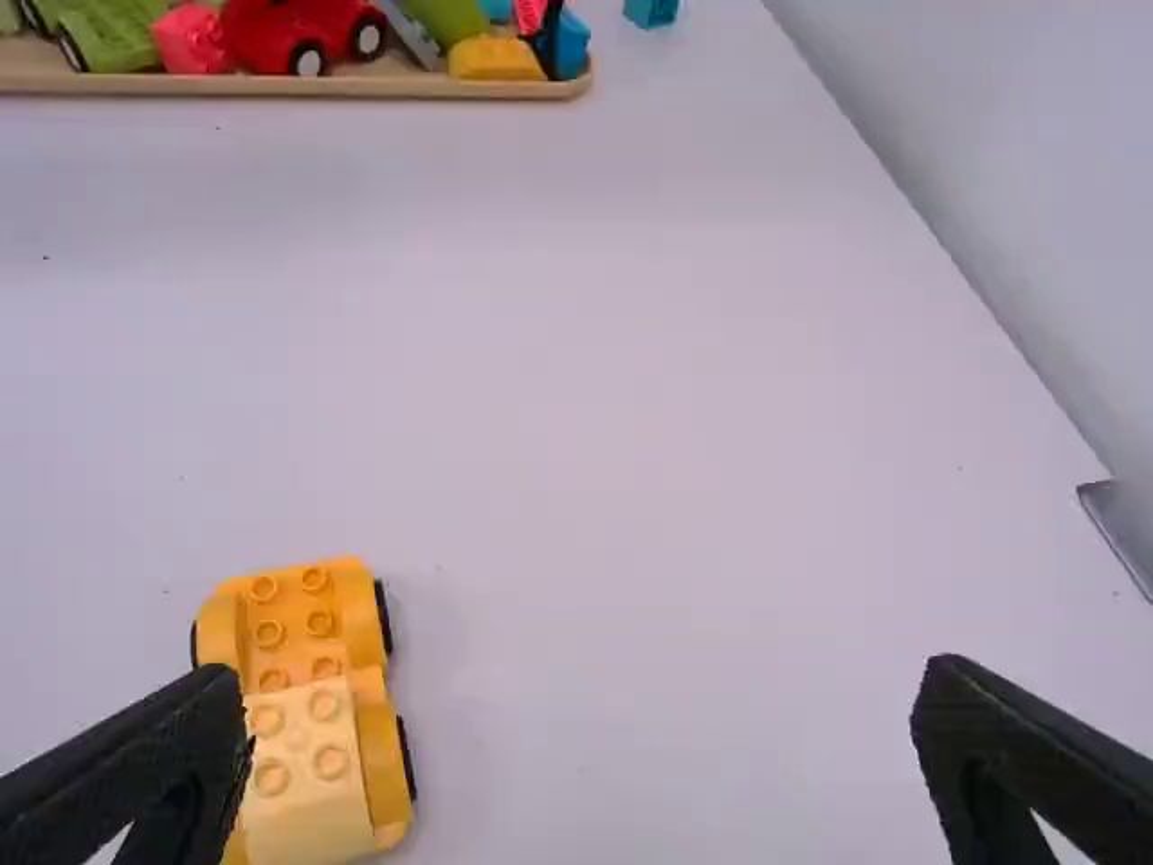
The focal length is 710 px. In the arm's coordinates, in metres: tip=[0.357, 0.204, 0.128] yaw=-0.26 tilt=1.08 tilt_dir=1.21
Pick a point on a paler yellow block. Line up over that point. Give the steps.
Paler yellow block: pixel (303, 775)
Going straight down, the gripper lands at: (494, 842)
Error right in the picture ≈ -0.056 m
Error up in the picture ≈ 0.012 m
Picture right, in the arm's axes = (cos(yaw), sin(yaw)) = (cos(-0.26), sin(-0.26)) = (0.966, -0.257)
Picture up, in the arm's axes = (-sin(yaw), cos(yaw)) = (0.257, 0.966)
Move = error right × picture right + error up × picture up = -0.056 × (0.966, -0.257) + 0.012 × (0.257, 0.966) = (-0.051, 0.026) m
Goal = tip + move = (0.357, 0.204) + (-0.051, 0.026) = (0.306, 0.230) m
Length of the move = √((-0.051)² + 0.026²) = 0.057 m
Lined up already (within 0.02 m)? 0.057 ≥ 0.02, so no
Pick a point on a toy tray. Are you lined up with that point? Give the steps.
Toy tray: pixel (271, 85)
Going straight down, the gripper lands at: (494, 842)
Error right in the picture ≈ -0.157 m
Error up in the picture ≈ 0.385 m
Picture right, in the arm's axes = (cos(yaw), sin(yaw)) = (cos(-0.26), sin(-0.26)) = (0.966, -0.257)
Picture up, in the arm's axes = (-sin(yaw), cos(yaw)) = (0.257, 0.966)
Move = error right × picture right + error up × picture up = -0.157 × (0.966, -0.257) + 0.385 × (0.257, 0.966) = (-0.053, 0.412) m
Goal = tip + move = (0.357, 0.204) + (-0.053, 0.412) = (0.304, 0.616) m
Length of the move = √((-0.053)² + 0.412²) = 0.415 m
Lined up (within 0.02 m)? 0.415 ≥ 0.02, so no
